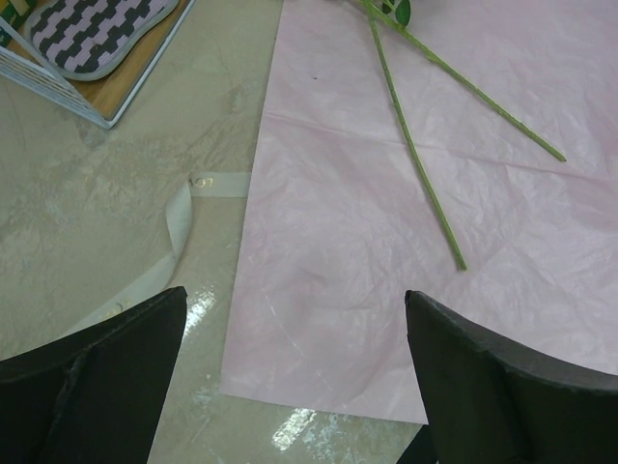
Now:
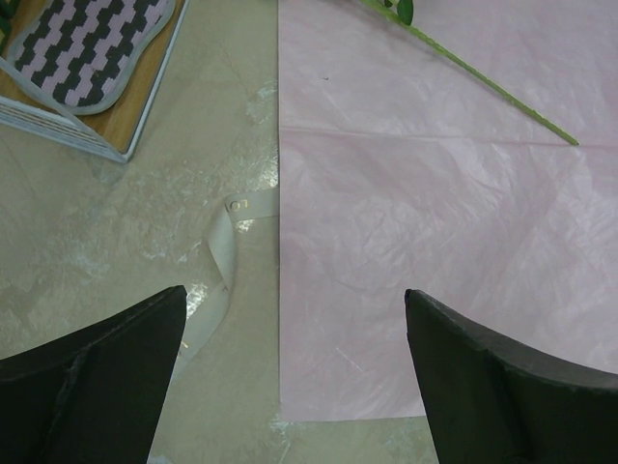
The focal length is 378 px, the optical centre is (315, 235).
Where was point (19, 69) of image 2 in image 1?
[32, 34]
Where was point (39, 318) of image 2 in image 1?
[1, 256]
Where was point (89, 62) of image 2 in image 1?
[92, 36]
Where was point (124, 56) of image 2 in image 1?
[123, 36]
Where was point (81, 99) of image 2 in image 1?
[78, 66]
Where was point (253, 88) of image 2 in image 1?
[239, 79]
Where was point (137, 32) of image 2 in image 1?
[140, 17]
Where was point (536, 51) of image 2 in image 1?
[522, 78]
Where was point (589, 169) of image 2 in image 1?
[569, 197]
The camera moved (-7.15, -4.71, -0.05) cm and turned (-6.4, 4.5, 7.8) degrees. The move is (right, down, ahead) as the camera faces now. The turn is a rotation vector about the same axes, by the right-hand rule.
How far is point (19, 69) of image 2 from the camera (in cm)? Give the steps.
In image 1: (32, 34)
Lens distortion: small
Corrected for the turn = (32, 34) rotated by (6.4, -4.5, -7.8) degrees = (-71, 9)
Parallax in x = -71 - 19 = -90 px
Pixels from centre = -71 - 315 = -386 px
Depth = (focal length * move right - pixels from centre * move ahead) / parallax = (378 * (-7.15) - (-386) * (-0.05)) / (-90) = (-2702.7 - 19.3) / (-90) = -2722 / (-90) = 30.2 cm
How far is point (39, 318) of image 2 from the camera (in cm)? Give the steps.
In image 1: (1, 256)
Lens distortion: small
Corrected for the turn = (1, 256) rotated by (6.4, -4.5, -7.8) degrees = (-47, 261)
Parallax in x = -47 - 39 = -86 px
Pixels from centre = -47 - 315 = -362 px
Depth = (focal length * move right - pixels from centre * move ahead) / parallax = (378 * (-7.15) - (-362) * (-0.05)) / (-86) = (-2702.7 - 18.1) / (-86) = -2720.8 / (-86) = 31.6 cm
